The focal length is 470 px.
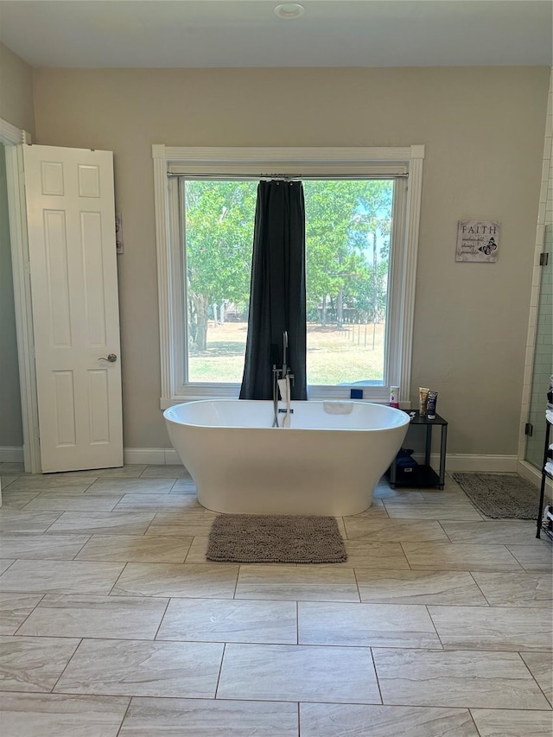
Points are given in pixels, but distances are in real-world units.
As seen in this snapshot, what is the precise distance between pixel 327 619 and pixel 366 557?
542mm

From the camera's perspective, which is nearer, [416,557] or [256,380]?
[416,557]

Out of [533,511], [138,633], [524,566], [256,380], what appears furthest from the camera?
[256,380]

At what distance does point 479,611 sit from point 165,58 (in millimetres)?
3733

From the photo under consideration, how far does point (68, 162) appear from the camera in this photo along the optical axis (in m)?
3.28

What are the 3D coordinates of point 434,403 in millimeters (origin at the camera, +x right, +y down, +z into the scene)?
(1140, 250, 3379)

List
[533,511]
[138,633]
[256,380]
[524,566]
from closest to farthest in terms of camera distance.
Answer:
[138,633], [524,566], [533,511], [256,380]

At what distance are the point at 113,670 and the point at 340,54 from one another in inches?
143

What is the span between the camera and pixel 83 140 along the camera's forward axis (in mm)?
3389

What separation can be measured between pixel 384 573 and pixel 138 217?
2886mm

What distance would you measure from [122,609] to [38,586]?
474 millimetres

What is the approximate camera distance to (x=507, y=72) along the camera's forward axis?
3.23m

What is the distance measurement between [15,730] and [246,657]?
0.78 meters

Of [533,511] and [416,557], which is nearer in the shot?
[416,557]

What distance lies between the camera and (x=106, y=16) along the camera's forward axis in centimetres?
271

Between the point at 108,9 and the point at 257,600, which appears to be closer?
the point at 257,600

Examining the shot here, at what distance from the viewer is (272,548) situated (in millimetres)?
2496

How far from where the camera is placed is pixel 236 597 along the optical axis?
212 cm

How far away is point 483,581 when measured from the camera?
2.26m

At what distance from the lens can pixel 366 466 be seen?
9.27 ft

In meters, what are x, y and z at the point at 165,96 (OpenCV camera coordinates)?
(-0.79, -1.94, 3.33)

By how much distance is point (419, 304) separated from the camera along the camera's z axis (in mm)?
3521

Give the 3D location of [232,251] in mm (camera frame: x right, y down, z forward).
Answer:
(-336, -899, 3600)
